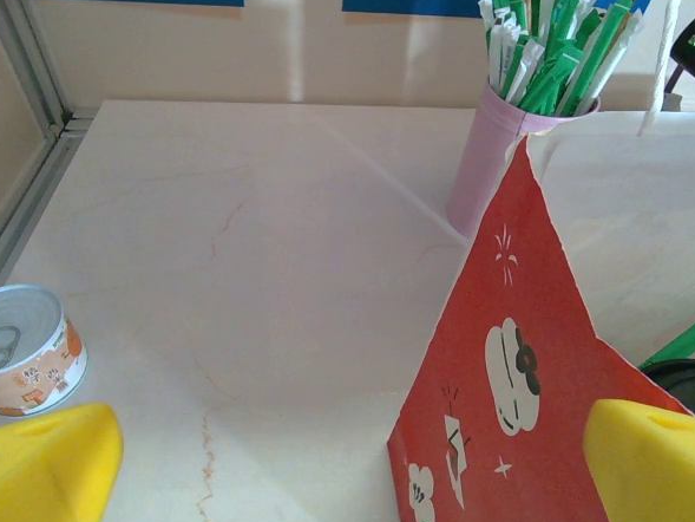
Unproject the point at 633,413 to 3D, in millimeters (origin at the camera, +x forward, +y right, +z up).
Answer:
(83, 51, -27)

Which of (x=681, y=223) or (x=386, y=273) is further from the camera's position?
(x=386, y=273)

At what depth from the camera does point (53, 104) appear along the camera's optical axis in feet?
2.017

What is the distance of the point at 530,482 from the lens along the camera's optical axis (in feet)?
0.472

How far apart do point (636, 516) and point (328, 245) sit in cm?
40.8

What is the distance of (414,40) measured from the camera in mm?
627

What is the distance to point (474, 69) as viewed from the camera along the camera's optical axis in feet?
2.181

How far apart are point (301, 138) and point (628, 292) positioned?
1.488ft

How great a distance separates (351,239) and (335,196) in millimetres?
70

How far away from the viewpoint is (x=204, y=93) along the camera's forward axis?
65.1 cm

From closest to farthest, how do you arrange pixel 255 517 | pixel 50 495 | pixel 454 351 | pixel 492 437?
pixel 50 495 → pixel 492 437 → pixel 454 351 → pixel 255 517

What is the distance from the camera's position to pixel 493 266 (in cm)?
16.1

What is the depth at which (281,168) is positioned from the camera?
22.04 inches

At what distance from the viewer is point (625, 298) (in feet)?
0.802

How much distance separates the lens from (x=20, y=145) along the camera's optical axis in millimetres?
573

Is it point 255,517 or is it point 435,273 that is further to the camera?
point 435,273

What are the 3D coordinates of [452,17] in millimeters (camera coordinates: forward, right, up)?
(608, 139, 324)

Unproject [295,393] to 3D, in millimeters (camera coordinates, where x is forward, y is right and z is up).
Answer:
(364, -41, -104)

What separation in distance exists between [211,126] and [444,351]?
502mm

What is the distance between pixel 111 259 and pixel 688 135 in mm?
447

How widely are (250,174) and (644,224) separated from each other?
42.8cm

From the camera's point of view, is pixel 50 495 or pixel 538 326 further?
pixel 538 326

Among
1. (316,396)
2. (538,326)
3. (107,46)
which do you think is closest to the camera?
(538,326)
